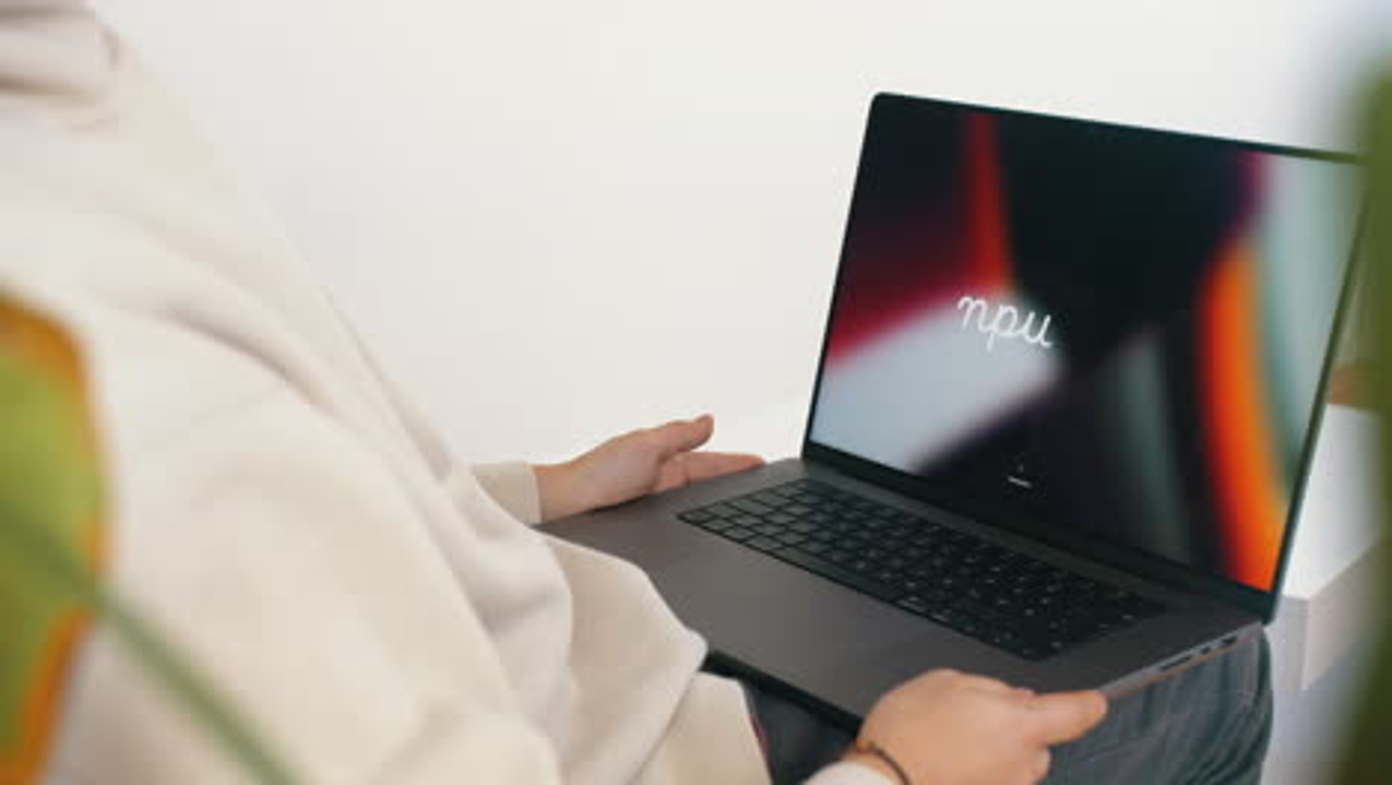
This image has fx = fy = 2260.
Along the camera's viewing axis, the laptop at (x=1027, y=417) is 1214 millimeters out.
In this image, the depth of the laptop keyboard is roughly 1150 millimeters.
The depth of the spot at pixel (x=694, y=554) is 1181 millimeters.
